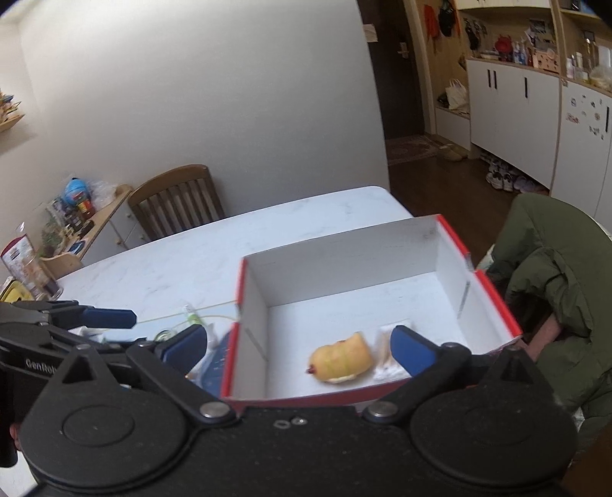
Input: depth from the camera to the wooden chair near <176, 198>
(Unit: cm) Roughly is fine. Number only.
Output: 127
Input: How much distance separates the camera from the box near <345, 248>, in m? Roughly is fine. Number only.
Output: 0.38
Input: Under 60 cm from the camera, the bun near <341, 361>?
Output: Yes
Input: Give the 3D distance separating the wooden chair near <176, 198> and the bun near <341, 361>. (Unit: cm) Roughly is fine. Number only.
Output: 124
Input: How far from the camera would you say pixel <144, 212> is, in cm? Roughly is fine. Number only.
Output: 124
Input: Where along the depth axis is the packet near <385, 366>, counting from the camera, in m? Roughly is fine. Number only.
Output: 0.30
